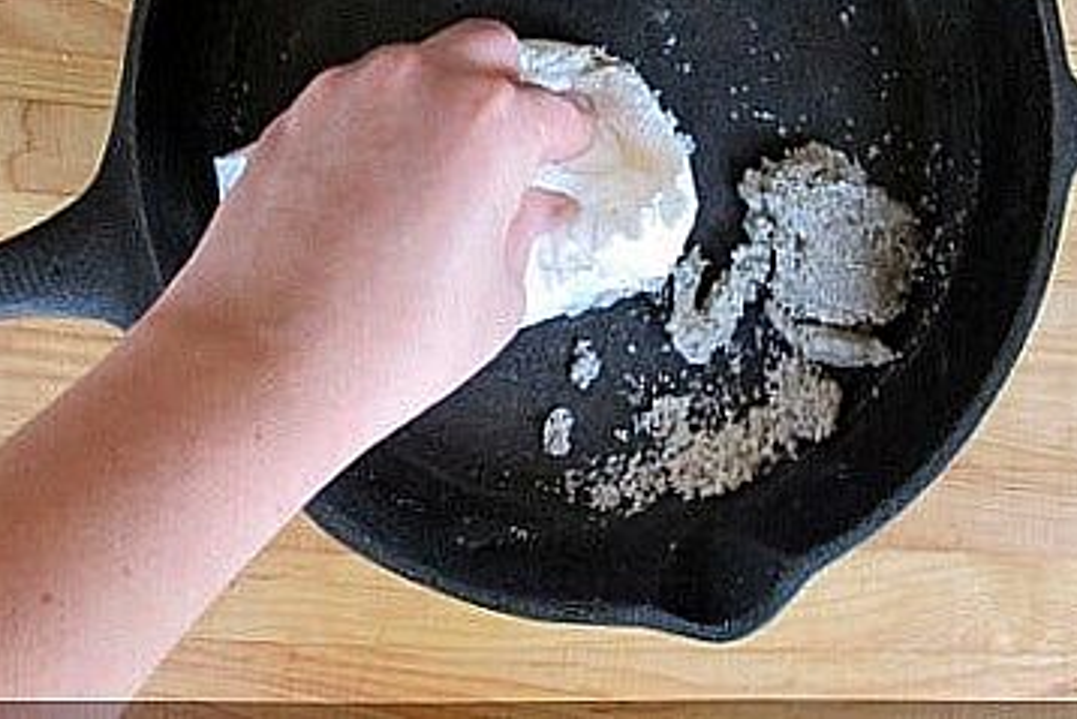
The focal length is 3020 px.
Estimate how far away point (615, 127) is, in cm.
87.3
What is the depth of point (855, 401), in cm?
89.3
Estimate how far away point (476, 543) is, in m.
0.883
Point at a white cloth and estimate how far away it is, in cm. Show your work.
Pixel: (600, 182)
Endpoints: (221, 157), (690, 212)
Size in the image = sqrt((690 - 221)^2 + (212 - 157)^2) = 472 px
Actual size ≈ 13.6 cm
Depth = focal length * actual size / size in the image = 3020 * 13.6 / 472 = 87.0 cm
